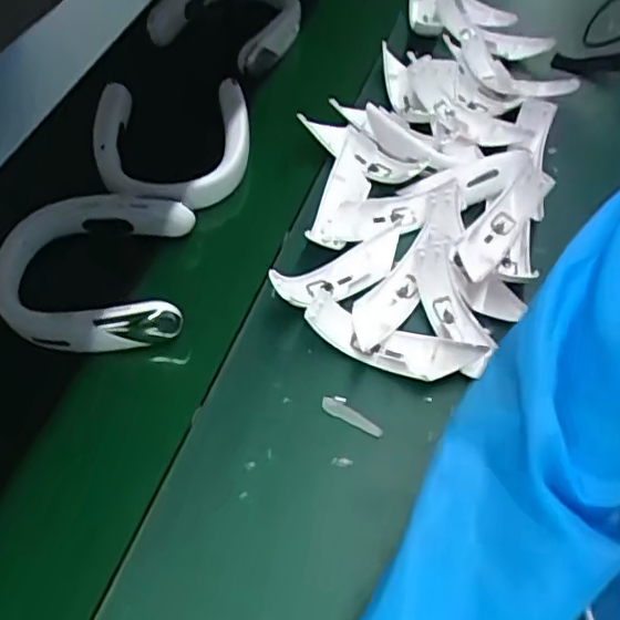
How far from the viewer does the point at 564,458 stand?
0.967 ft

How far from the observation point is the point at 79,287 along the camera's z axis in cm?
76.6

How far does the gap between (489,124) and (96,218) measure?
0.51 m

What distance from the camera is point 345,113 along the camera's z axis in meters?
0.84

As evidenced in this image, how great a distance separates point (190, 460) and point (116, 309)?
0.560ft

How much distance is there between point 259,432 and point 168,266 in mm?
248

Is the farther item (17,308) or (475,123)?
(475,123)

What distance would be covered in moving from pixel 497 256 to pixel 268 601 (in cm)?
45.2

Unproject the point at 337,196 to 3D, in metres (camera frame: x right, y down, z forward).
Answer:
(0.033, -0.137, 0.772)

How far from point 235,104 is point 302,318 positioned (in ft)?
1.11

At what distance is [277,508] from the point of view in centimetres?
59.0

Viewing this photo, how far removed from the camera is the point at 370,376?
2.152 ft

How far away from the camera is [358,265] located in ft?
2.32

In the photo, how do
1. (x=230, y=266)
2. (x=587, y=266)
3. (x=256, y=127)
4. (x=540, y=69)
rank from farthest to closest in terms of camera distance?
(x=540, y=69)
(x=256, y=127)
(x=230, y=266)
(x=587, y=266)

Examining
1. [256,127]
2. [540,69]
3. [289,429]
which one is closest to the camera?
[289,429]

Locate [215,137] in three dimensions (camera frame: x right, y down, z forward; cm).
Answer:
(-12.7, -23.1, 85.7)

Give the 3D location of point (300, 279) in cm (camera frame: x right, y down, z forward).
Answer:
(-1.1, -3.4, 71.7)

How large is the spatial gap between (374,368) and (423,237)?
165 mm

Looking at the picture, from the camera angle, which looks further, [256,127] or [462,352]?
[256,127]

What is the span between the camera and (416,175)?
77.7 centimetres

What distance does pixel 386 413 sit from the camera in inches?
25.11

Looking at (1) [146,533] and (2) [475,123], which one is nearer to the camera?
(1) [146,533]

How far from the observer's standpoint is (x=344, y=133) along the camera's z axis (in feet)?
2.67
